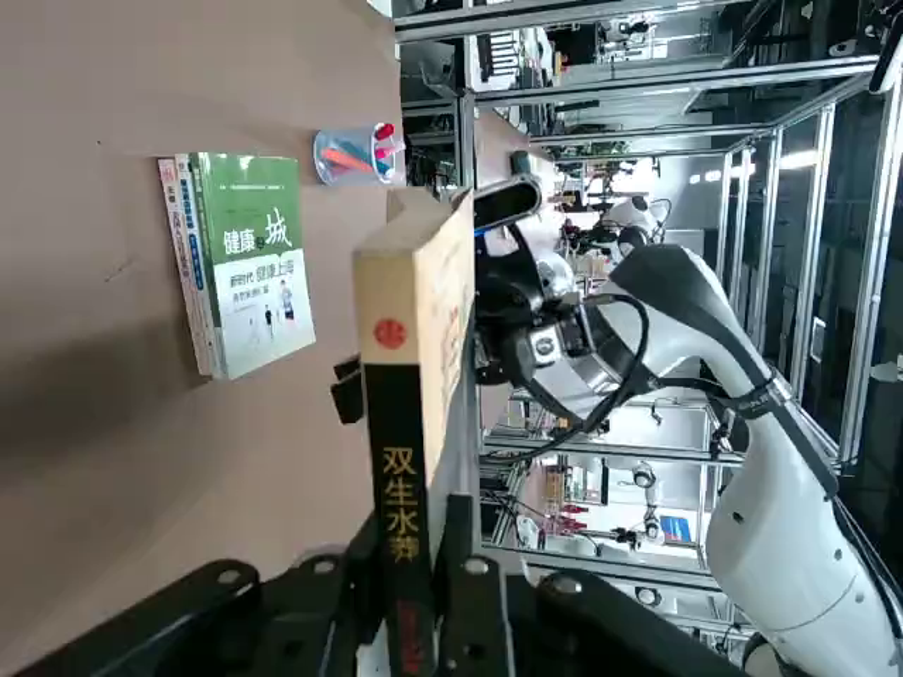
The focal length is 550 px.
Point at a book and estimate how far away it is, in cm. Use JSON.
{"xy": [246, 196], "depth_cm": 60.4}
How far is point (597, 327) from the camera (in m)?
0.398
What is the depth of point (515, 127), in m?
2.408
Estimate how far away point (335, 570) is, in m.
0.108
